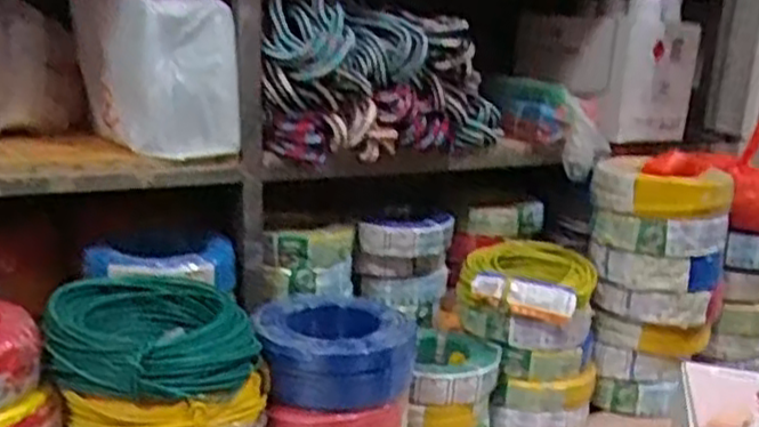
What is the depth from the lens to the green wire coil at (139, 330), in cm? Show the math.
Edge pixels: (43, 346), (261, 346)
True span across the line of sight ≈ 25.3 cm
Span in the image = 261 − 43 = 218 px
Focal length ≈ 820 px
Depth = focal length × true span / span in the image = 820 × 25.3 / 218 = 95.2 cm
